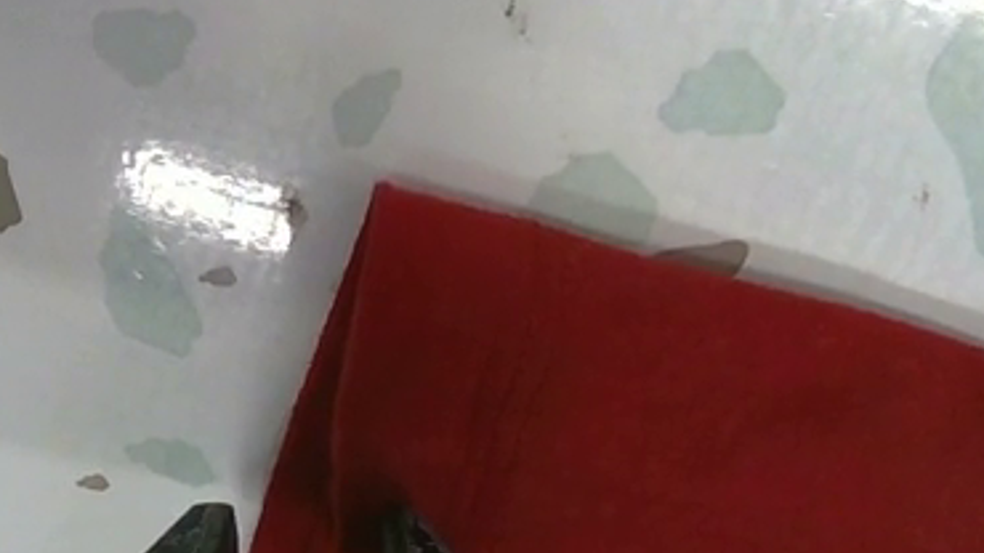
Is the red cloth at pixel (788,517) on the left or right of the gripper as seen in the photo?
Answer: Right.
